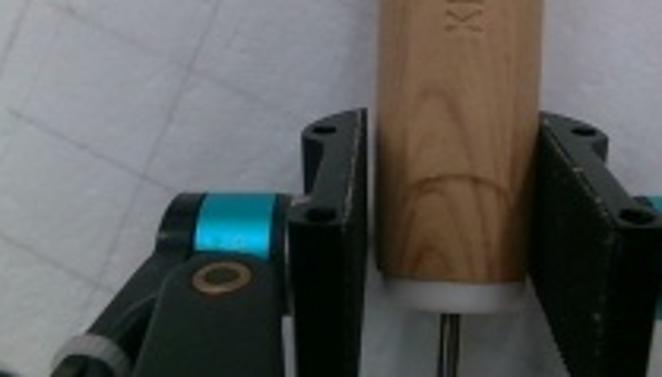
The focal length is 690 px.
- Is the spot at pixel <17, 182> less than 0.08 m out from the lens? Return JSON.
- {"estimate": false}
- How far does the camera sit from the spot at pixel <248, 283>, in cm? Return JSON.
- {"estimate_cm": 6.9}
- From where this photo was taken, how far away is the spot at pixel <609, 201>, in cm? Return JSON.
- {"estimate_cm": 7.0}
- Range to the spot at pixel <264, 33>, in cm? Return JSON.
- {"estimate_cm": 11.2}
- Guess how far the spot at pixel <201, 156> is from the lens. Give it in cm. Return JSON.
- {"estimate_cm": 11.5}
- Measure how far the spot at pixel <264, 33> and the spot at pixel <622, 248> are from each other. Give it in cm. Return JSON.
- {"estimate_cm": 6.8}
